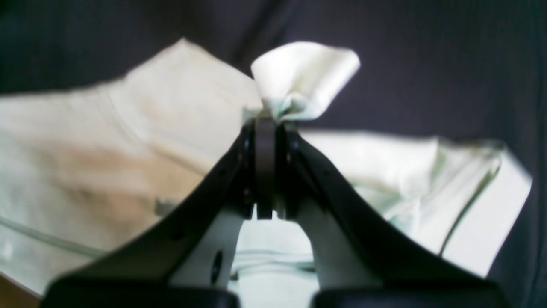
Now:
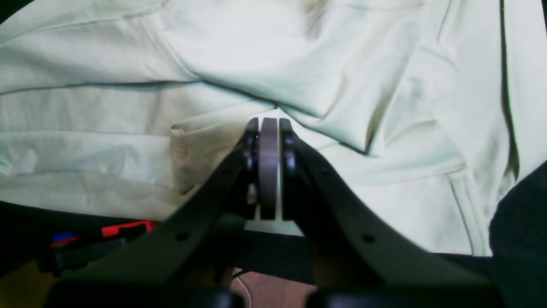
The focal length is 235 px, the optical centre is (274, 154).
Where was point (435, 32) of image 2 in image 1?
hidden
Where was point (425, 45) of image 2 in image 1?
hidden
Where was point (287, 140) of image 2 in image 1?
on the gripper
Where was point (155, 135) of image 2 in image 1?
hidden
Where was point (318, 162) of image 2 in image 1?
on the gripper
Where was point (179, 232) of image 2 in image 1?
on the gripper
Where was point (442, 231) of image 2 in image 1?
out of view
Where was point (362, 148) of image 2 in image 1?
out of view
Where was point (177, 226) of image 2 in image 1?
on the gripper
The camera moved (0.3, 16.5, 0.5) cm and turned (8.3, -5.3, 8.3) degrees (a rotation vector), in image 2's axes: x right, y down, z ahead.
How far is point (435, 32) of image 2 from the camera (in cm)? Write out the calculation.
Same point in image 1: hidden, so can't triangulate
Depth by eye ≈ 16.1 cm
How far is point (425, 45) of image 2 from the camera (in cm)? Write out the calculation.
Same point in image 1: hidden, so can't triangulate
Depth by eye ≈ 14.2 cm
